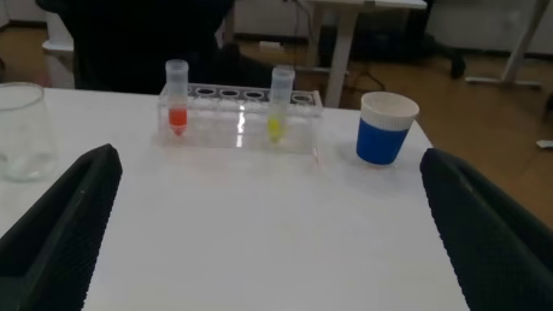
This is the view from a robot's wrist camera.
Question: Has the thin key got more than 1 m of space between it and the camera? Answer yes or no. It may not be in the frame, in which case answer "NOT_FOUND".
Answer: NOT_FOUND

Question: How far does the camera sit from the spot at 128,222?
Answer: 0.44 m

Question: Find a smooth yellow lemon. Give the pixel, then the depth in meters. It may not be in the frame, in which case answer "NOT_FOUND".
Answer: NOT_FOUND

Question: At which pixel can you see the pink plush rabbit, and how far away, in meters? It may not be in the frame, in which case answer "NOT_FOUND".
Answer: NOT_FOUND

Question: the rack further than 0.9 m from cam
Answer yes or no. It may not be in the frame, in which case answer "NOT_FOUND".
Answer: no

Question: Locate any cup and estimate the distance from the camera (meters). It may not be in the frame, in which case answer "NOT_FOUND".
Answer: 387,127, 0.54 m

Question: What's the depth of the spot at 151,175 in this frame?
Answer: 0.52 m

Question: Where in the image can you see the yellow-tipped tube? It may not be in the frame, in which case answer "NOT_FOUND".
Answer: 280,103

